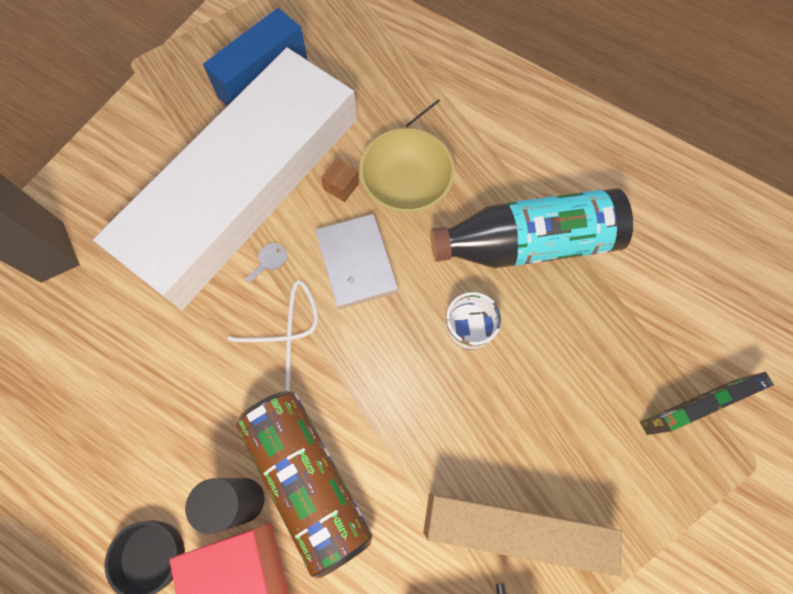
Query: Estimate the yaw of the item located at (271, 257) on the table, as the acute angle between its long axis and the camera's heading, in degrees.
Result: About 41°
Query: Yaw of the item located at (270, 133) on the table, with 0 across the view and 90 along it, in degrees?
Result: About 53°
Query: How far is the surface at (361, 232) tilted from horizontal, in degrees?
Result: About 0°
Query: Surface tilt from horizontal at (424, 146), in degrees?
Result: About 53°
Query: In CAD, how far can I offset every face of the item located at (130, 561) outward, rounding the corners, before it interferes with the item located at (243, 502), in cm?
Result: About 3.4 cm
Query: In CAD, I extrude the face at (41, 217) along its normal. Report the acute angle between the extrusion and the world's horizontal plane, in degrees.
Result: About 0°
